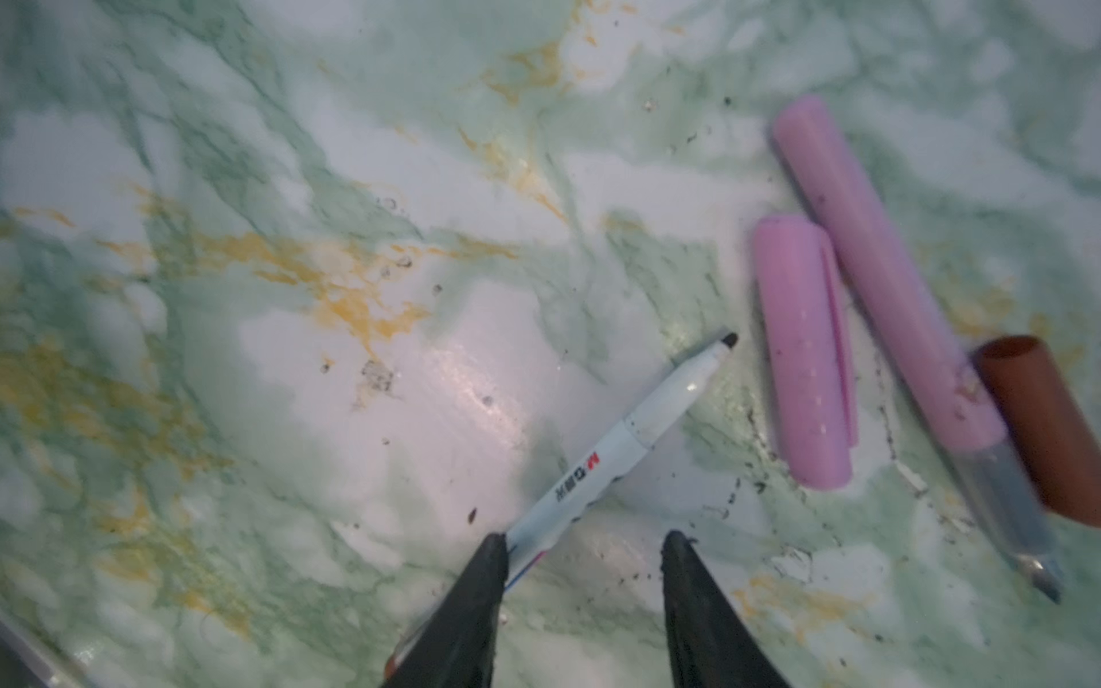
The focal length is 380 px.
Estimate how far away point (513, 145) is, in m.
0.09
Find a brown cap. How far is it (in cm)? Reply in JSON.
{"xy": [1034, 395], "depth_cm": 8.2}
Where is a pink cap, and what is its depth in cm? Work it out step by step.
Position in the image: (793, 249)
Endpoints: (789, 216), (829, 489)
Size in pixels = √((829 − 789)² + (489 − 216)²) = 276 px
Real size ≈ 5.7 cm
Distance from the camera = focal length × real size / size in pixels = 380 × 5.7 / 276 = 7.8 cm
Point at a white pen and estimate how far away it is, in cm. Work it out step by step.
Position in the image: (632, 436)
Endpoints: (599, 440), (629, 470)
Size in pixels = √((629 − 599)² + (470 − 440)²) = 42 px
Real size ≈ 1.0 cm
Distance from the camera = focal length × real size / size in pixels = 380 × 1.0 / 42 = 9.0 cm
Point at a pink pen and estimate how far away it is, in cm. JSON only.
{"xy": [965, 421], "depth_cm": 8.3}
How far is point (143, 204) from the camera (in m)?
0.10
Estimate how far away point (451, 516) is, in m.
0.11
